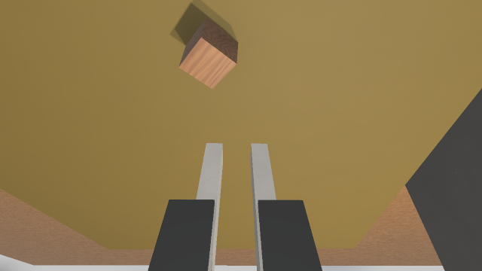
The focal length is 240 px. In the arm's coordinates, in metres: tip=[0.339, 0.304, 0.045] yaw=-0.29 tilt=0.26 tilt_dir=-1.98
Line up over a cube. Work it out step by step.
Cube: pixel (209, 54)
Spot straight below the gripper: (242, 40)
Error right in the picture ≈ -0.027 m
Error up in the picture ≈ 0.007 m, after correcting for the viewing angle (in raw pixels, the point is below the landing spot)
Picture right, in the arm's axes = (cos(yaw), sin(yaw)) = (cos(-0.29), sin(-0.29)) = (0.958, -0.286)
Picture up, in the arm's axes = (-sin(yaw), cos(yaw)) = (0.286, 0.958)
Move = error right × picture right + error up × picture up = -0.027 × (0.958, -0.286) + 0.007 × (0.286, 0.958) = (-0.024, 0.014) m
Target = tip + move = (0.339, 0.304) + (-0.024, 0.014) = (0.315, 0.318) m
Length of the move = √((-0.024)² + 0.014²) = 0.028 m
Lined up before the move (within 0.02 m)? 0.028 ≥ 0.02, so no
